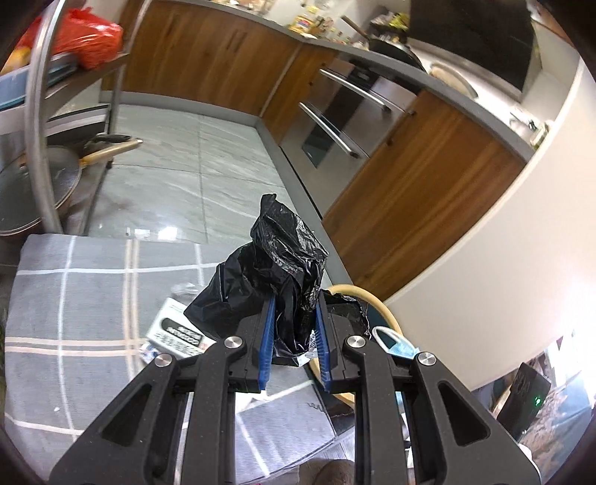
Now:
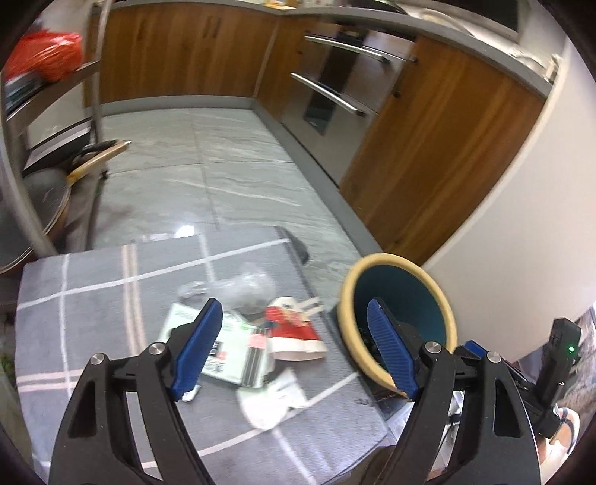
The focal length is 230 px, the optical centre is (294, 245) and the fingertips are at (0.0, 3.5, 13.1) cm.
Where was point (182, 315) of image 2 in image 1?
[175, 308]
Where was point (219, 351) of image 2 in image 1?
[201, 342]
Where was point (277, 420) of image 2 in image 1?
[240, 408]
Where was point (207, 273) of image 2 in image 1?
[198, 277]
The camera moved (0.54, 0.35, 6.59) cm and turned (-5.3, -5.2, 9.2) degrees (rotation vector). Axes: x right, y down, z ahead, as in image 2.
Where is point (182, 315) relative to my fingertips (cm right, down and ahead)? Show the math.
Same point in image 1: (175, 308)
Lens distortion: too large to triangulate
Depth ≈ 24.0 cm
Right of the camera ≈ -13.3 cm
Down from the camera ≈ 8.3 cm
Offset = (right, down, depth) − fingertips = (-13.3, 8.3, 24.0) − (0.0, 3.5, 13.1) = (-13.3, 4.8, 10.9) cm
Between the fingers? no
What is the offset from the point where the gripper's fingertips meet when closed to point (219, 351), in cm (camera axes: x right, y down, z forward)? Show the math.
Same point in image 1: (201, 342)
Lens distortion: too large to triangulate
Depth ≈ 22.5 cm
Right of the camera ≈ -8.4 cm
Down from the camera ≈ 11.8 cm
Offset = (right, down, depth) − fingertips = (-8.4, 11.8, 22.5) − (0.0, 3.5, 13.1) = (-8.4, 8.3, 9.4) cm
Between the fingers? no
